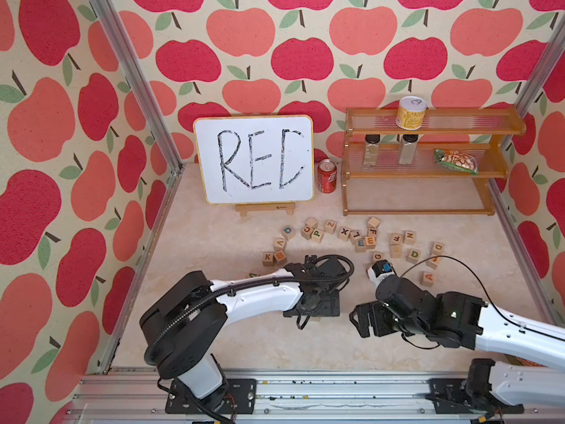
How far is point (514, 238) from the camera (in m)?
1.070
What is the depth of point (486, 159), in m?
1.082
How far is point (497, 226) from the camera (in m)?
1.058
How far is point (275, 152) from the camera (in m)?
0.987
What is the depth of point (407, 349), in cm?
82.2
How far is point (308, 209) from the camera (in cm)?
109.5
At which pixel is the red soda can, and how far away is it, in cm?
(327, 171), 106.6 cm
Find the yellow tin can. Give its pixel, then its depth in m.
(409, 117), 0.883 m
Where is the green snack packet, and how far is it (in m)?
(464, 162), 0.952 m
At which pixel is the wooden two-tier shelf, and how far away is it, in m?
(448, 166), 0.965 m
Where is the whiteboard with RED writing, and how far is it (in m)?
(247, 159), 0.992 m
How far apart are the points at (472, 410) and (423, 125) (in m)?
0.704
